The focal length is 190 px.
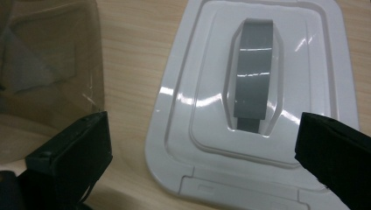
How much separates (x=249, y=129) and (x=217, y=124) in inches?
1.11

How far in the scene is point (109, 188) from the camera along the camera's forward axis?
15.9 centimetres

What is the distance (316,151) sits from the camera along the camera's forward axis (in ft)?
0.253

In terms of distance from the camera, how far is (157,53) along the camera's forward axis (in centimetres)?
21.1

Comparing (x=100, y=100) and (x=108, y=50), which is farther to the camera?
(x=108, y=50)

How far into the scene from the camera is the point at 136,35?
0.738 feet

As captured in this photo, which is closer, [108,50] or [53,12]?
[108,50]

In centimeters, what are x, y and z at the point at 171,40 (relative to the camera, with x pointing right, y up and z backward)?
(-1.5, 7.4, -21.8)

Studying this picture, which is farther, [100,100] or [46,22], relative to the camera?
[46,22]

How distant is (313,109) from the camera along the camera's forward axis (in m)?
0.169

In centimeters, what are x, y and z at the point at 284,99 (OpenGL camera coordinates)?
(9.2, 0.5, -17.5)

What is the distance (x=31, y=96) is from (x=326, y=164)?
25.6 centimetres

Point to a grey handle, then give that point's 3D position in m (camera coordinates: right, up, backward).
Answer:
(256, 94), at (0.054, 0.008, -0.145)

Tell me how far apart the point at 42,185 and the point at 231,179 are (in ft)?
0.429

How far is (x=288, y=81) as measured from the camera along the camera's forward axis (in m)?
0.183

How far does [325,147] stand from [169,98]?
0.420 ft

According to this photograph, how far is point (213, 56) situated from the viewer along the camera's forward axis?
203 mm

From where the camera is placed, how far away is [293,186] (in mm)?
146
